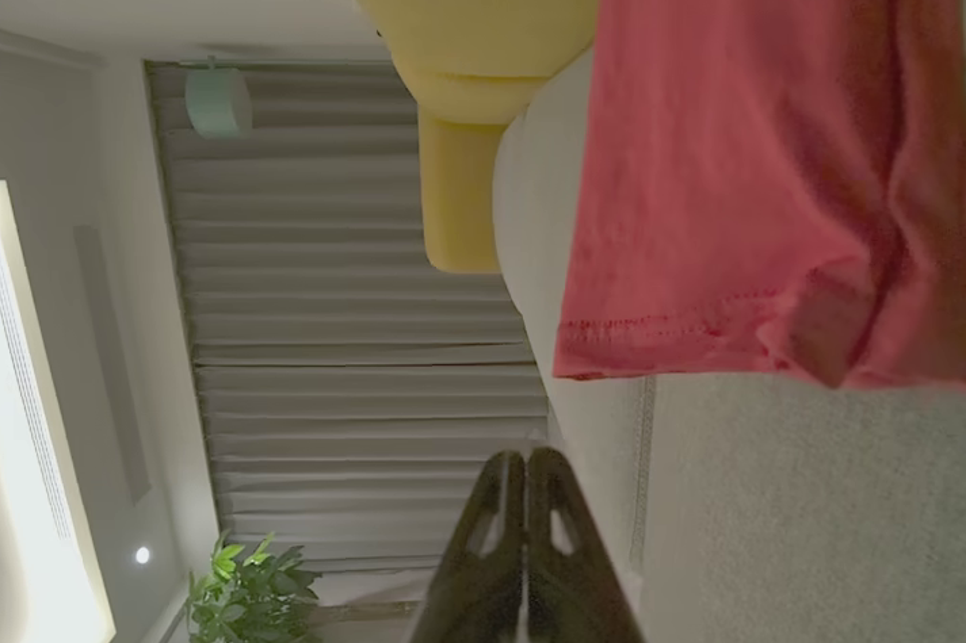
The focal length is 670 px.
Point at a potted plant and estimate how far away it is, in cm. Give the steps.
Location: (251, 599)
Edge pixels: (189, 629), (308, 615)
Size in pixels = √((308 - 189)² + (629 - 615)²) = 120 px
Physical size ≈ 58.5 cm
Depth = focal length × physical size / size in pixels = 670 × 58.5 / 120 = 326.6 cm
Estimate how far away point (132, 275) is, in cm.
345.1
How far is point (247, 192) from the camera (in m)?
3.454
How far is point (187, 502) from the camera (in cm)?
391.8
